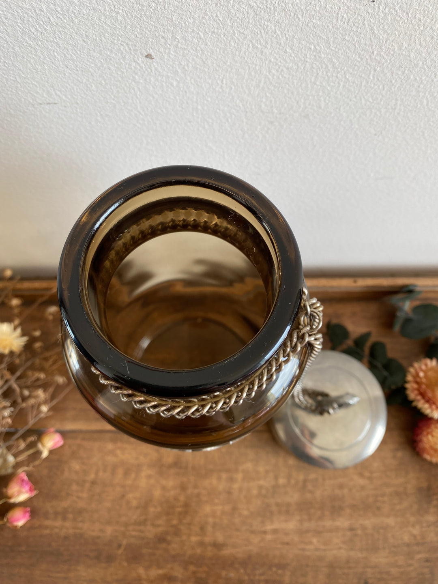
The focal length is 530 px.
The glass jar rim located at (192, 376) and the eucalyptus sprig located at (374, 359): which of them is farther from the lens? Answer: The eucalyptus sprig.
Edge to edge, how wide is the glass jar rim located at (192, 376) in inches? Answer: 3.9 inches.
Hey, how wide's the braided gold cord located at (245, 387) in inches? Answer: 0.3 inches.
